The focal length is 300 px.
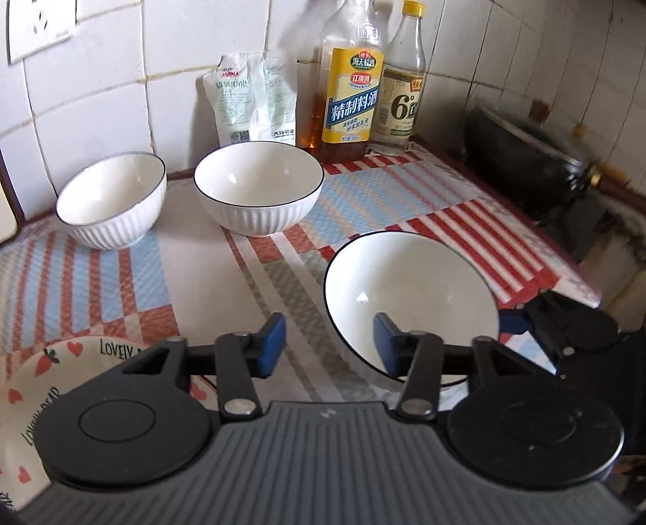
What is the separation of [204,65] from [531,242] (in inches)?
18.86

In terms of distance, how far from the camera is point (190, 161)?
363 mm

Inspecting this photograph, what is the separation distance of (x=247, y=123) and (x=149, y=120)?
0.13 metres

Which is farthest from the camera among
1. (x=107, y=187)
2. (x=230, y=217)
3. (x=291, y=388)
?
(x=107, y=187)

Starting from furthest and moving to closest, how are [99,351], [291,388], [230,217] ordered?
[230,217]
[291,388]
[99,351]

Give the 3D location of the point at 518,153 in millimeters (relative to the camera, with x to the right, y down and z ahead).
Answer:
(308, -153, 394)

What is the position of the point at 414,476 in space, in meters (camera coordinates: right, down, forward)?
(0.015, 0.038, 0.038)

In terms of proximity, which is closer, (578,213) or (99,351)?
(99,351)

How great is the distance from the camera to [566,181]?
0.37 metres

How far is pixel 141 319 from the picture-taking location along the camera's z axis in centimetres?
20.0

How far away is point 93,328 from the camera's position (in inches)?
7.23

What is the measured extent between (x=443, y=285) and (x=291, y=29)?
346 millimetres

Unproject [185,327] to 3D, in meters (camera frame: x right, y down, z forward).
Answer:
(-0.105, 0.059, 0.204)

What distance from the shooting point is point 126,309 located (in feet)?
0.67

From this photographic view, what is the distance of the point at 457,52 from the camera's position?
44.9 cm

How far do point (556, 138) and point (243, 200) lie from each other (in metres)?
0.52

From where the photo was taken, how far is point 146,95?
272mm

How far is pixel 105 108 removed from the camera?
25.0 cm

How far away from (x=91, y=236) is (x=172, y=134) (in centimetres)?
18.6

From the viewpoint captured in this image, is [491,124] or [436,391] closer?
[436,391]

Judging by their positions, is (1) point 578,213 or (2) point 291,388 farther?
(1) point 578,213

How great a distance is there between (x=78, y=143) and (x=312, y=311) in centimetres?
33.7

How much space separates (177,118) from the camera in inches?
12.41
